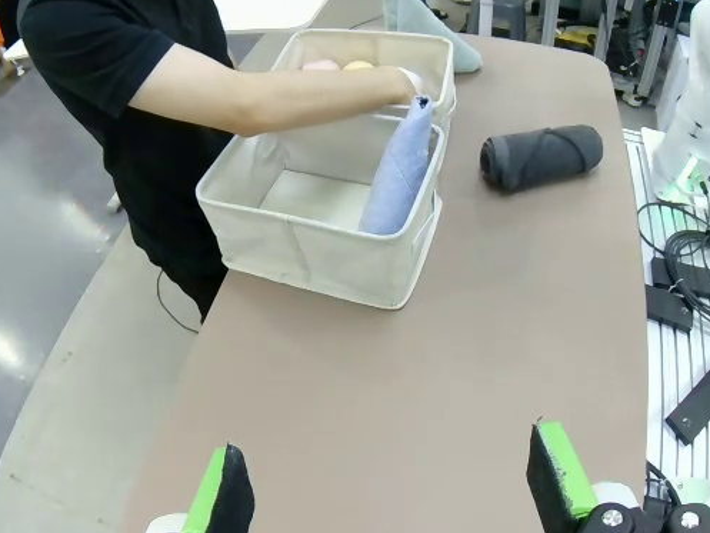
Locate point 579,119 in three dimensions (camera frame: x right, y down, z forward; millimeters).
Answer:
(426, -283, 897)

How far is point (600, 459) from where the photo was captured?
533 mm

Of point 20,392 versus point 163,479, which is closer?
point 163,479

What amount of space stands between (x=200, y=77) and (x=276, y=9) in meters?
0.84

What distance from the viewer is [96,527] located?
128.6 centimetres

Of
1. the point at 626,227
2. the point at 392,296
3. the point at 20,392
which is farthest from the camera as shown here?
the point at 20,392

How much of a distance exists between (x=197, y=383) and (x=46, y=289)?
169.4cm

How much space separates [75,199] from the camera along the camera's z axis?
2247 millimetres

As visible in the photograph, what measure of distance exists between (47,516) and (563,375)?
1.57 m

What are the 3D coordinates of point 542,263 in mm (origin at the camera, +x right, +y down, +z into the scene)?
(266, -6, 705)

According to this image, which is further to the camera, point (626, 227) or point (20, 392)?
point (20, 392)

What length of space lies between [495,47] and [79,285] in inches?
69.25

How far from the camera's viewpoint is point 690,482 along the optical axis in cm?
61.4

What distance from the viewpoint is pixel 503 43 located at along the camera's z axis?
1076mm

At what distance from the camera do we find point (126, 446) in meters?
1.45

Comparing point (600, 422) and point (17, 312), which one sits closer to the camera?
point (600, 422)

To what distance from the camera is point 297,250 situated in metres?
0.65

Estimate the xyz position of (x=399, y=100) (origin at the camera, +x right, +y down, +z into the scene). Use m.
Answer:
(0.060, -0.223, 0.673)

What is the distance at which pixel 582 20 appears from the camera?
2434mm

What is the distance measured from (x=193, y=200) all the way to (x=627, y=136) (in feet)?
3.18

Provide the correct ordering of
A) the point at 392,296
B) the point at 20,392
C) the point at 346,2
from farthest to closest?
the point at 346,2 → the point at 20,392 → the point at 392,296

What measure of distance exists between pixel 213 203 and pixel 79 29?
0.923ft

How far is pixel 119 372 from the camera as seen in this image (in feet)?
5.33
